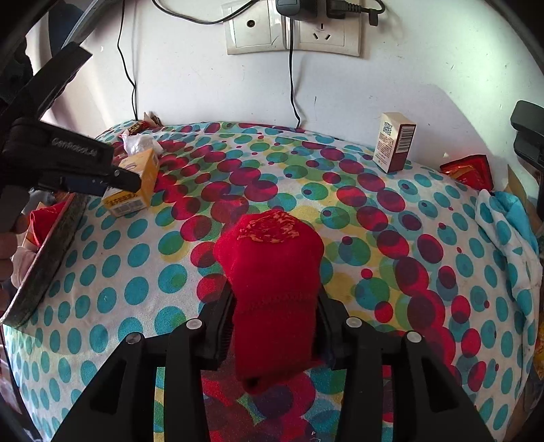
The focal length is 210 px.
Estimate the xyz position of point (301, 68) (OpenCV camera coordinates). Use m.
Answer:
(0.036, -0.194, 0.194)

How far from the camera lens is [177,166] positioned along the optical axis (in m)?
0.230

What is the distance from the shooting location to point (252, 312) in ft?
0.247

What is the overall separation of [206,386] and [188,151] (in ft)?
0.862

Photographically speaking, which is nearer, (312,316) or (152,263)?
(312,316)

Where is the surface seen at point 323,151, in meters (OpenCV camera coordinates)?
(0.060, -0.093, 0.226)

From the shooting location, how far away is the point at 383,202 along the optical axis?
0.170 meters

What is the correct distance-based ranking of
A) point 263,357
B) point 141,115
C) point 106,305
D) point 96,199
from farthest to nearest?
1. point 141,115
2. point 96,199
3. point 106,305
4. point 263,357

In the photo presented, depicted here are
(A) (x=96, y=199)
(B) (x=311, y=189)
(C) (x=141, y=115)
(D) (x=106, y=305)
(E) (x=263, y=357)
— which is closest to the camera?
(E) (x=263, y=357)

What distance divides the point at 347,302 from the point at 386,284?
31mm

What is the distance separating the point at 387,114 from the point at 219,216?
19.6cm

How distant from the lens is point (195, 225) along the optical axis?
166 millimetres

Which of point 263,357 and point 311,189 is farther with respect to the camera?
point 311,189

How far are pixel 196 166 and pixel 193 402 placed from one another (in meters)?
0.230

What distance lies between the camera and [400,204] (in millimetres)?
166

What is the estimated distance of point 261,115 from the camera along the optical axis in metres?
0.261

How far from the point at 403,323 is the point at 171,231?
188 mm

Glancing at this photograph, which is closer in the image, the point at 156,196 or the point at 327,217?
the point at 327,217

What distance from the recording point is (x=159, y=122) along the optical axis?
312mm

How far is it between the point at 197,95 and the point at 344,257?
301 mm

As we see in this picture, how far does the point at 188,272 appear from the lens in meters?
0.138

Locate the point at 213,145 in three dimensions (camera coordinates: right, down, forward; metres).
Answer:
(-0.076, -0.113, 0.252)

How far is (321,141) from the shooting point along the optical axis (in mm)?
240
